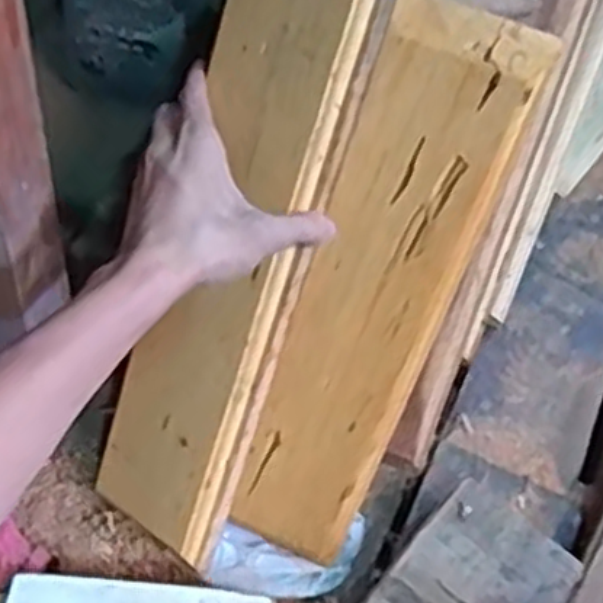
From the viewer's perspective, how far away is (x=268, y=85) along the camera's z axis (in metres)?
0.542

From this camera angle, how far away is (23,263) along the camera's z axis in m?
0.575

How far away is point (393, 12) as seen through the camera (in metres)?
0.524

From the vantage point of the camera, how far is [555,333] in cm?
81.4

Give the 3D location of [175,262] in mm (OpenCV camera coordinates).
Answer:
(-67, -21, 486)

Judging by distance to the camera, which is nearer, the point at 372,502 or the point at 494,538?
the point at 494,538

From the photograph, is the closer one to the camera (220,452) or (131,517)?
(220,452)

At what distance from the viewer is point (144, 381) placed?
2.028 ft

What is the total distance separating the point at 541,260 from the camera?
0.857m

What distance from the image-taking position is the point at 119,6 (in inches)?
32.24

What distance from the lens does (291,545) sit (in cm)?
65.2

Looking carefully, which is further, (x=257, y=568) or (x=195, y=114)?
(x=257, y=568)

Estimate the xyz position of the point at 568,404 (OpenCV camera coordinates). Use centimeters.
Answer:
(21.8, 8.4, 77.2)

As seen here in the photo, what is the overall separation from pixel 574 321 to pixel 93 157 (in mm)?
467

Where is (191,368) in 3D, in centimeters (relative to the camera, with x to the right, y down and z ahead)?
(-7.1, 4.3, 59.1)

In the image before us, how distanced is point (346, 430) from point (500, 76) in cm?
24.0

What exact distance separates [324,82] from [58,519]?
0.365 m

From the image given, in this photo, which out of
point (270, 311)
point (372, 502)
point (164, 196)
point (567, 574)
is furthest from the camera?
point (372, 502)

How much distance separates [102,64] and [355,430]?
0.472 meters

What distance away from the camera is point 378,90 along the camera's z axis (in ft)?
1.754

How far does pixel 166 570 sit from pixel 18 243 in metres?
0.253

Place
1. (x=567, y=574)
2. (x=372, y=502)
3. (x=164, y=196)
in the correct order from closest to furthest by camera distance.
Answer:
(x=164, y=196) → (x=567, y=574) → (x=372, y=502)

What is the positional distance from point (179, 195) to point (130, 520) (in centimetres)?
27.4
